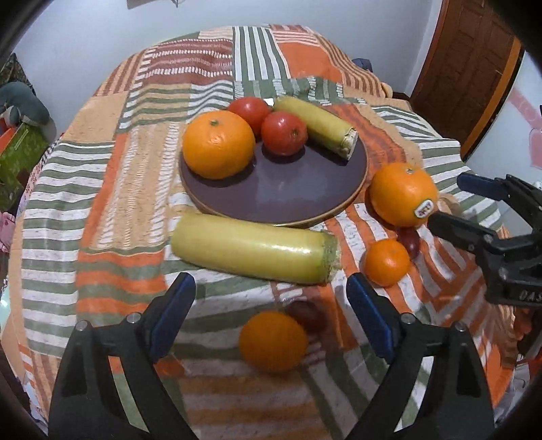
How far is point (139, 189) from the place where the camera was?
0.624ft

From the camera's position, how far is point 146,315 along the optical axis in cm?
6.7

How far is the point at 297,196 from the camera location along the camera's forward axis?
17.8 cm

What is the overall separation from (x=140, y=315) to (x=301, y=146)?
0.614 ft

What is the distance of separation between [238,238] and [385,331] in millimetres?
97

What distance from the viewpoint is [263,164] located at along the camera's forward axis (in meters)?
0.203

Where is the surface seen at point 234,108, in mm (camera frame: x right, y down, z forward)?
(-39, -113, 191)

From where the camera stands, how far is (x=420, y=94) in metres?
1.347

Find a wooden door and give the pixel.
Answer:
[474,64]

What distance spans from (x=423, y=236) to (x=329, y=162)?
118 millimetres

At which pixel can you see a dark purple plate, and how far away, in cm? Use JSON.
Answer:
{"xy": [291, 190], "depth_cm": 18.4}

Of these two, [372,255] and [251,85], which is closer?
[372,255]

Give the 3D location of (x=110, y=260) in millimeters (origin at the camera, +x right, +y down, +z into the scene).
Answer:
(-141, 37, 140)

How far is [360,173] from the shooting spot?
179 mm

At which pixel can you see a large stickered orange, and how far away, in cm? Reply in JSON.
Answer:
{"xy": [403, 194], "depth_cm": 13.4}

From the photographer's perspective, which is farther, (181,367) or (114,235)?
(114,235)

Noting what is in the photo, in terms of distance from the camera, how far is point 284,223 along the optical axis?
6.04 inches

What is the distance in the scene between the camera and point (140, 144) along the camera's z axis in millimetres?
224

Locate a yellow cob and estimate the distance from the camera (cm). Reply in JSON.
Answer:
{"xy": [317, 125], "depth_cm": 19.1}

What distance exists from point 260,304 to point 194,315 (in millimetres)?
47

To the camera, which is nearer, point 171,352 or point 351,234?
point 171,352
